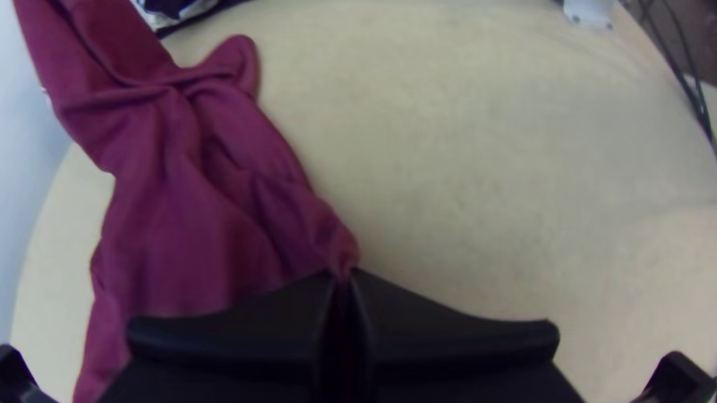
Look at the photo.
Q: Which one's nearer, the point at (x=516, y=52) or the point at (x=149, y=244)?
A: the point at (x=149, y=244)
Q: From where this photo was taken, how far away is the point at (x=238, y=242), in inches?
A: 5.7 inches
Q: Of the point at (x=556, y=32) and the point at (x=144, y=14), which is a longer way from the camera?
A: the point at (x=144, y=14)
